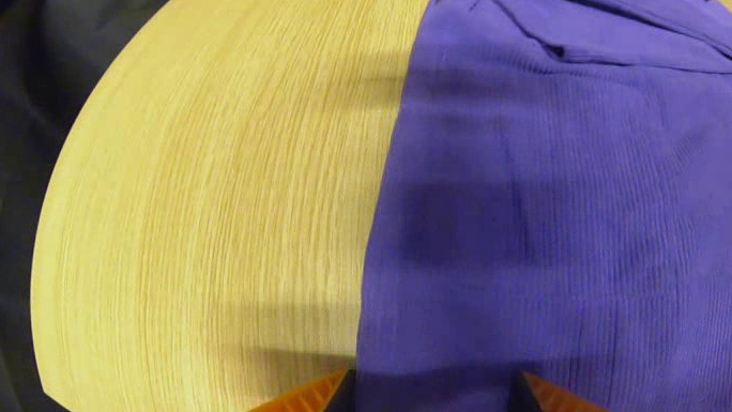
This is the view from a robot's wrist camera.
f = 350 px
Quick one: depth of pixel (x=593, y=233)? Answer in a sentence. I'd estimate 12.1 cm.
Where along the depth axis is the purple garment located at (x=604, y=177), counting from the camera? Tell me briefly. Maybe 12.8 cm.
Guess how far pixel (x=440, y=93) is from the lens. Answer in a sentence. The depth is 16.4 cm.
Work out how far pixel (x=353, y=52) is from the camera's viewpoint. Tell me briefly. Maybe 19.3 cm.
How far are the wooden desk located at (x=207, y=198) and the purple garment located at (x=604, y=177) from each other? Tell me briefly. ~19.9 cm
